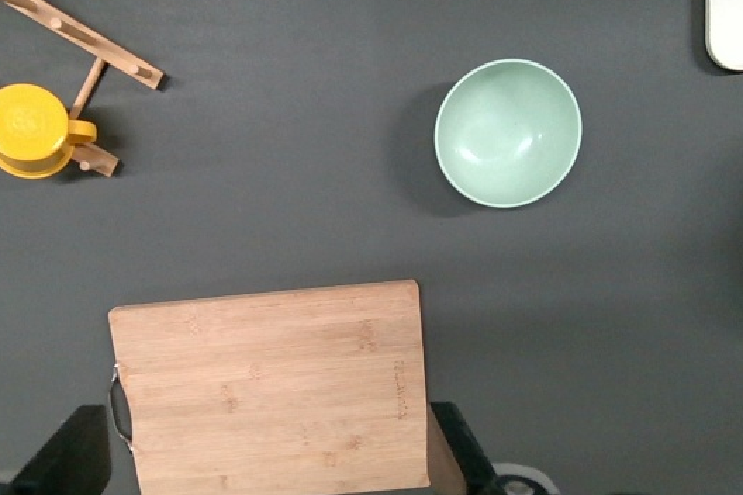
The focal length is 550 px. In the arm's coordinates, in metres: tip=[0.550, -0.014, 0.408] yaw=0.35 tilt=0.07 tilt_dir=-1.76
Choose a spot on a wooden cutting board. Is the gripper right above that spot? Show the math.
Wooden cutting board: at (276, 394)
Spot straight below the gripper: (308, 232)
Gap right in the image: about -0.039 m
Gap up in the image: about -0.176 m
Image right, in the arm's axes = (cos(yaw), sin(yaw)) = (cos(0.35), sin(0.35)) = (0.939, 0.343)
Image up, in the arm's axes = (-sin(yaw), cos(yaw)) = (-0.343, 0.939)
Move = gap right * image right + gap up * image up = -0.039 * (0.939, 0.343) + (-0.176) * (-0.343, 0.939) = (0.024, -0.179) m
Target = tip + move = (0.550, -0.014) + (0.024, -0.179) = (0.574, -0.193) m
Distance to move = sqrt(0.024^2 + (-0.179)^2) = 0.181 m
Lined up (within 0.02 m)? 0.181 >= 0.02, so no
